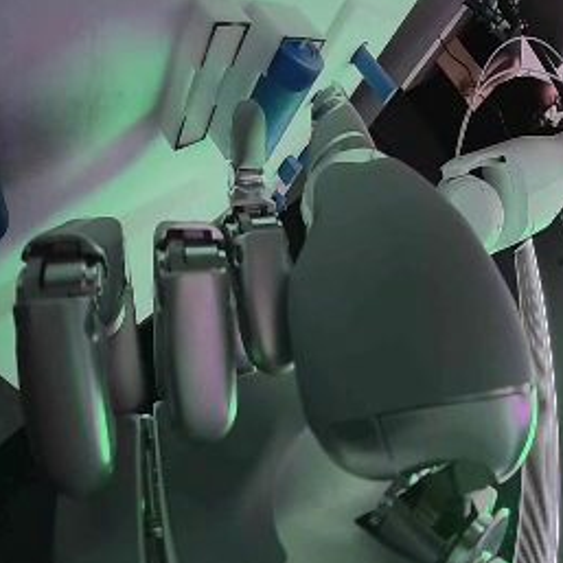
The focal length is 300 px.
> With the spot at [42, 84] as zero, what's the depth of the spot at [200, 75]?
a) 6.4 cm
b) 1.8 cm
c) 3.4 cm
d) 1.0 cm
c
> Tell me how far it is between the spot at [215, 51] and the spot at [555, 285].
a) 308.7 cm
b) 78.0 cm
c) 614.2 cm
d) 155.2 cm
a
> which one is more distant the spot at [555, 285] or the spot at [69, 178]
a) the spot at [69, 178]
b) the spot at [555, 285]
b
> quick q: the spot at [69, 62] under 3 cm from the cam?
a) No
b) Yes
a
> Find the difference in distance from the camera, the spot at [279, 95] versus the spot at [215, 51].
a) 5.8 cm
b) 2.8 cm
b
